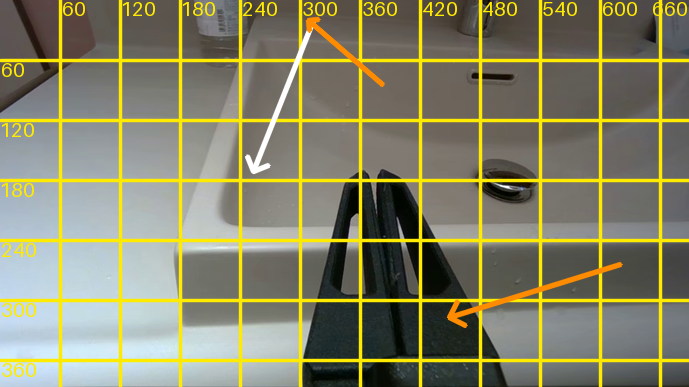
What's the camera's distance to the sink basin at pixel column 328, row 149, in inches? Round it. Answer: Approximately 17 inches
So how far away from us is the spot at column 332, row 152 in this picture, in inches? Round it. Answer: Approximately 17 inches
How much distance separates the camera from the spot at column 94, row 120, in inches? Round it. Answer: Approximately 14 inches
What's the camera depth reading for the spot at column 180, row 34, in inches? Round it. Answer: Approximately 21 inches
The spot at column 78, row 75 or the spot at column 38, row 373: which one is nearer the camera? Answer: The spot at column 38, row 373
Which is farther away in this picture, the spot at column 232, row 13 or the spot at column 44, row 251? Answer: The spot at column 232, row 13
